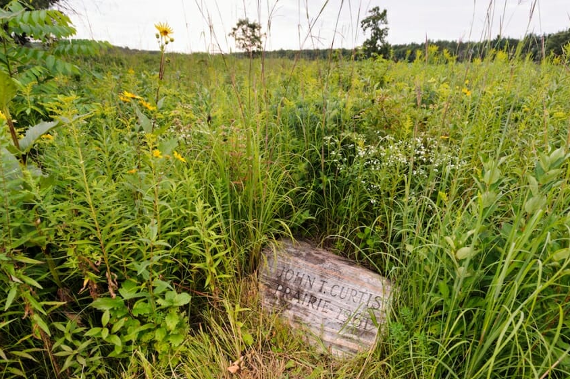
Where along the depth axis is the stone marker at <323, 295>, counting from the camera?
1.564m.

